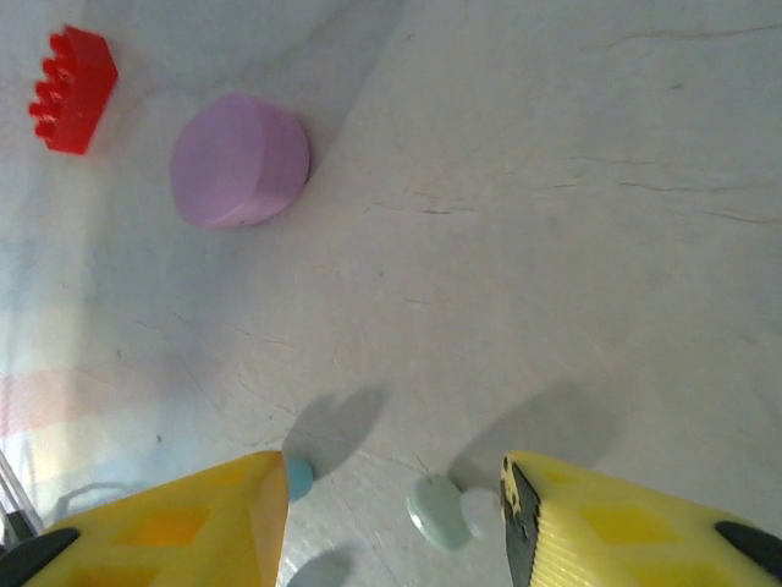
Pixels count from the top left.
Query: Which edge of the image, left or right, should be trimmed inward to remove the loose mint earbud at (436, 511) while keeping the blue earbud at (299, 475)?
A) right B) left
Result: A
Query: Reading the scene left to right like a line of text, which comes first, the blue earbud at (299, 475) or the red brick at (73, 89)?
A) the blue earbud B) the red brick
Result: B
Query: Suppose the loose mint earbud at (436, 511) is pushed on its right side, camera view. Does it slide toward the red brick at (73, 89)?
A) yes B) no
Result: A
